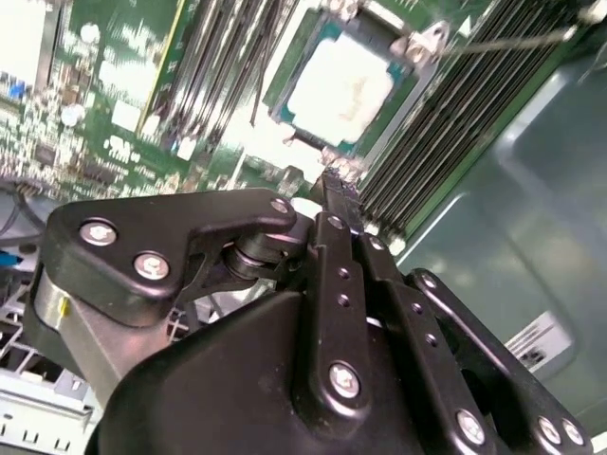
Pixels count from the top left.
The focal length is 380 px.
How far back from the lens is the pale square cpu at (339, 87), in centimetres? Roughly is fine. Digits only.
19
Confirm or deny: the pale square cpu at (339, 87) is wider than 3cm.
yes
